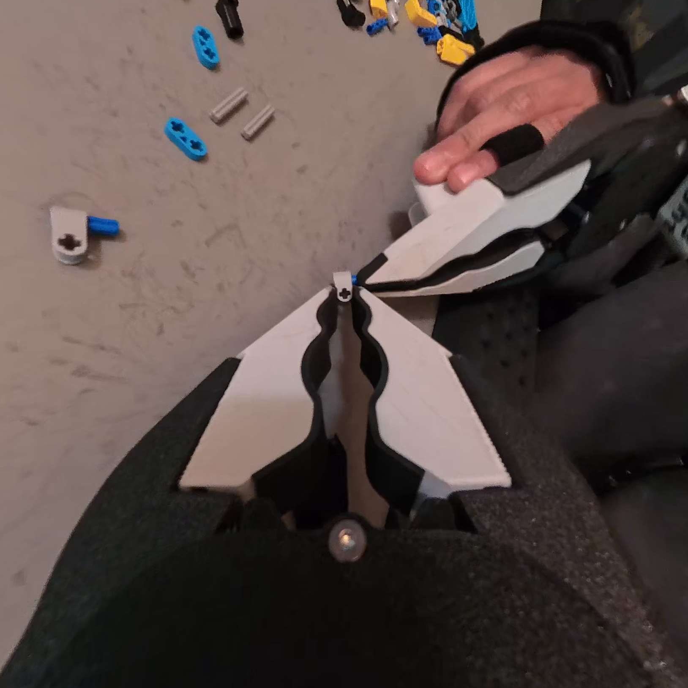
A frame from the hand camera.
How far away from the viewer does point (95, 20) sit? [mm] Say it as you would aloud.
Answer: one hundred eleven millimetres
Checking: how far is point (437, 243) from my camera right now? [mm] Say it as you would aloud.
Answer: one hundred thirty-six millimetres
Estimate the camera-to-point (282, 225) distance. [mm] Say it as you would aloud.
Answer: one hundred fifty millimetres
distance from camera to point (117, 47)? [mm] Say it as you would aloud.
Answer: one hundred fifteen millimetres
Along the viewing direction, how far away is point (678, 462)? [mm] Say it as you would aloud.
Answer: two hundred three millimetres
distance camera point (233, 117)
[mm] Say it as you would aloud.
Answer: one hundred forty-one millimetres
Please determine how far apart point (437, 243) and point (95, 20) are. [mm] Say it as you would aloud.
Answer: one hundred forty-four millimetres
